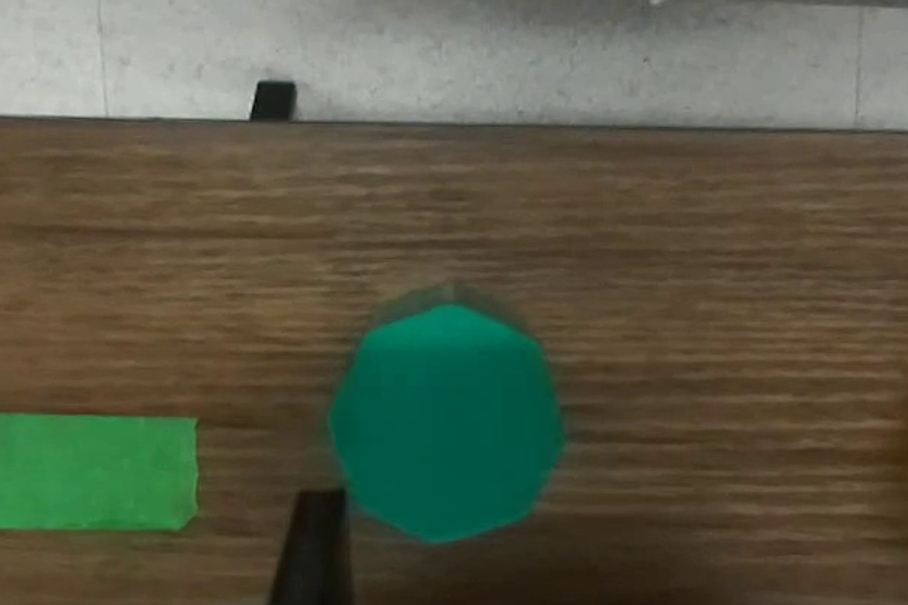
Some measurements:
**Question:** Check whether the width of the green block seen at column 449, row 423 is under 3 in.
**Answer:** Yes.

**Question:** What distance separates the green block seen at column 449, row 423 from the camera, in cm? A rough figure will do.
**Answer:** 17 cm.

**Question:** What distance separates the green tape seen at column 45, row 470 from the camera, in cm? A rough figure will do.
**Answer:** 22 cm.

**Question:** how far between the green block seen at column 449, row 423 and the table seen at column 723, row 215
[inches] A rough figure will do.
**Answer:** 3 in.

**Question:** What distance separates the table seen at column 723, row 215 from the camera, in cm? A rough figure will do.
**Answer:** 21 cm.

